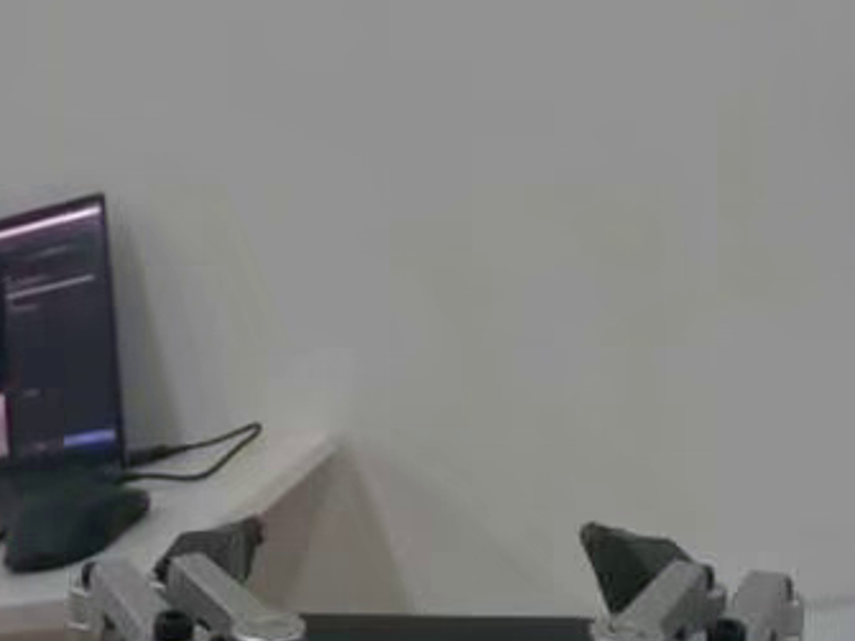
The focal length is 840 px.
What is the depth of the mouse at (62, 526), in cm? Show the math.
Physical size ~ 9.1 cm
Opposite edges: (5, 544), (149, 501)
Size in the image = sqrt((149 - 5)**2 + (544 - 501)**2) = 150 px
Distance from the camera = focal length * physical size / size in the image = 840 * 9.1 / 150 = 51.0 cm
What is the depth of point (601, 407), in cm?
69.5
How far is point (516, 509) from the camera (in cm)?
72.0
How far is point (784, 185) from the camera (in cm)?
64.5
